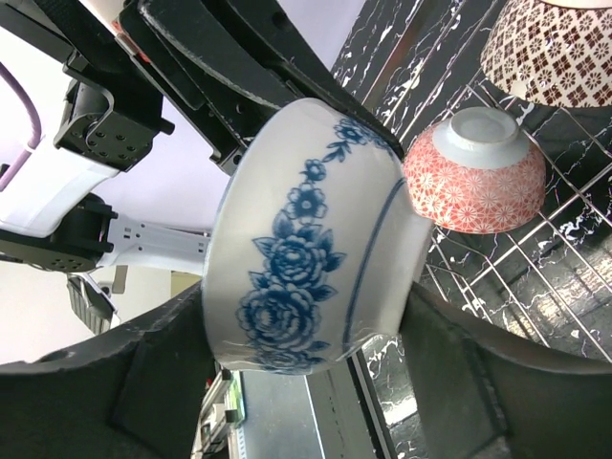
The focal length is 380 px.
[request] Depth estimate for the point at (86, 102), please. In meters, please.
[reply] 0.265
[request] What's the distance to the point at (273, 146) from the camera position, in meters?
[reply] 0.114
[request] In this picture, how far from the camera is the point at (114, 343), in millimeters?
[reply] 75
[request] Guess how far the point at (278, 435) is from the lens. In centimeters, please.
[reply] 70.4
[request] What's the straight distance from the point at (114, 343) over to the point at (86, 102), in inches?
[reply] 10.0
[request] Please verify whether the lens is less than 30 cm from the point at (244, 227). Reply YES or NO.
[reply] YES
